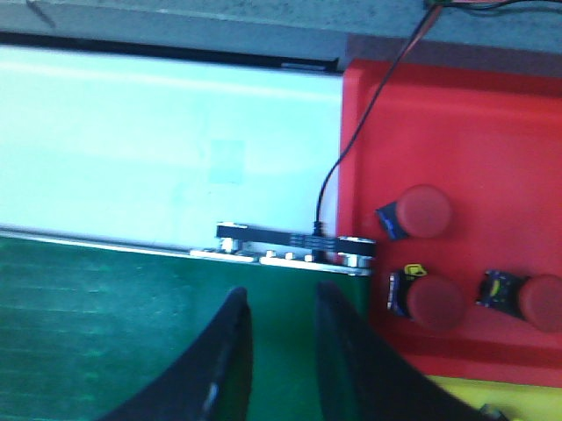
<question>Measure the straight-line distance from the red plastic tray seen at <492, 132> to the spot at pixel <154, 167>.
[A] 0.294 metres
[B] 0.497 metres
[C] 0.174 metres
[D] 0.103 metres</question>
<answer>A</answer>
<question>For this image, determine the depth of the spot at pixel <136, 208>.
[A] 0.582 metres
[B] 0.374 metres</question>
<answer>B</answer>
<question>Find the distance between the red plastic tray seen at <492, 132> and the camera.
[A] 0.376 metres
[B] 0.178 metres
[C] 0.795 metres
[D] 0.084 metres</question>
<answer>A</answer>
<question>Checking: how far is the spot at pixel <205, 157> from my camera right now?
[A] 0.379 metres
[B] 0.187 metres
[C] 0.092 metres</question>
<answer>A</answer>
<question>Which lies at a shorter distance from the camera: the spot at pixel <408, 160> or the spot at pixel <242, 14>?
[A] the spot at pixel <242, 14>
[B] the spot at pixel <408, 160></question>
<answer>A</answer>
